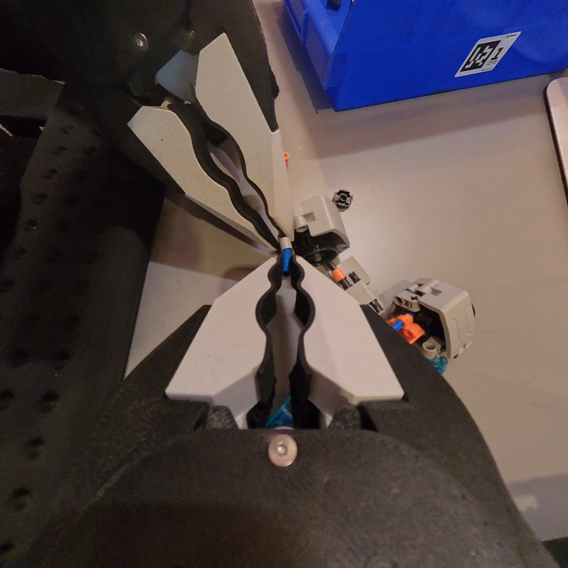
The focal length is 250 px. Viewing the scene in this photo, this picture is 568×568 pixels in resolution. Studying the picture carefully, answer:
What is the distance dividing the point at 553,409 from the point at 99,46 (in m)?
0.316

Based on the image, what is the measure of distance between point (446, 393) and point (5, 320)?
0.739 feet

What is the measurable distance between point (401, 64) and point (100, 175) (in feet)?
0.838

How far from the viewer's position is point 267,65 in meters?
0.106

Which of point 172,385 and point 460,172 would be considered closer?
point 172,385

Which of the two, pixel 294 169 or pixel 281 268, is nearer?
pixel 281 268

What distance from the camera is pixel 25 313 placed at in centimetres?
15.0

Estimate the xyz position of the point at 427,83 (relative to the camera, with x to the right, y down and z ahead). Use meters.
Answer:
(0.136, -0.188, 0.226)

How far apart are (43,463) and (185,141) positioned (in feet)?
0.592

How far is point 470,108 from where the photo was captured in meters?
0.237

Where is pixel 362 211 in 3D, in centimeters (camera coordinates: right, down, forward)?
(6.5, -6.0, 20.1)

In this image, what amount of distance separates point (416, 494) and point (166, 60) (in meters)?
0.175

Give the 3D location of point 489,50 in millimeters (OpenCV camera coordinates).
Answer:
(179, -204, 209)

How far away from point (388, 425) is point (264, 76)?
139mm

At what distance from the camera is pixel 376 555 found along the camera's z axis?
0.125ft

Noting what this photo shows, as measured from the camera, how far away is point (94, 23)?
0.099m

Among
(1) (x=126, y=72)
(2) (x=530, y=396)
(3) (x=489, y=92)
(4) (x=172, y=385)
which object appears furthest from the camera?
(3) (x=489, y=92)

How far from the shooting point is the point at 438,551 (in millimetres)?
38

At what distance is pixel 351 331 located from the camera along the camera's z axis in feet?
0.272

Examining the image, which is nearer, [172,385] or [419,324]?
[172,385]

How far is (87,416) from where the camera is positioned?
13.8cm

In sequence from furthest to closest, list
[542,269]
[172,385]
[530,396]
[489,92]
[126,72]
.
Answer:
[489,92], [542,269], [530,396], [126,72], [172,385]

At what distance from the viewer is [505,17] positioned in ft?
0.605
